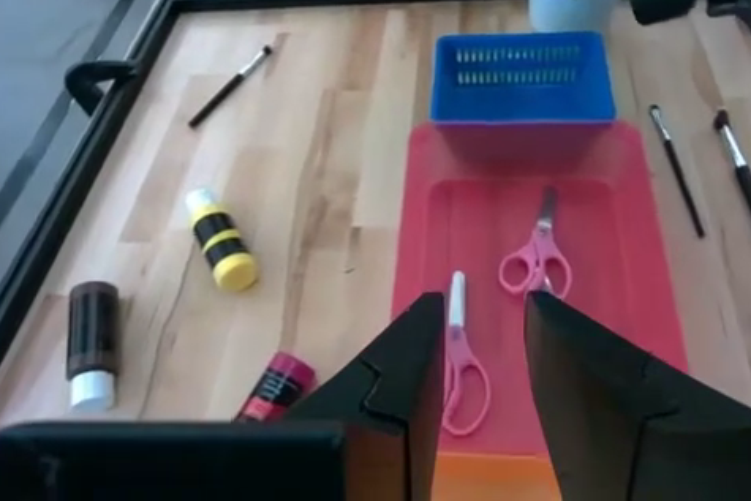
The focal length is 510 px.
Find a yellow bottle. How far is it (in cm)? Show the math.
Position in the image: (233, 264)
Edge pixels: (201, 249), (237, 230)
Size in pixels = sqrt((237 - 201)**2 + (249 - 230)**2) = 41 px
Real size ~ 3.2 cm
Distance from the camera = focal length * real size / size in pixels = 510 * 3.2 / 41 = 39.8 cm
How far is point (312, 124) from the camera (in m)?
0.531
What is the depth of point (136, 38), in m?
0.606
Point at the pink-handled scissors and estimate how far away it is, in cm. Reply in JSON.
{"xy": [541, 253], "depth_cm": 41.2}
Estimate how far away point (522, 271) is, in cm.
41.6
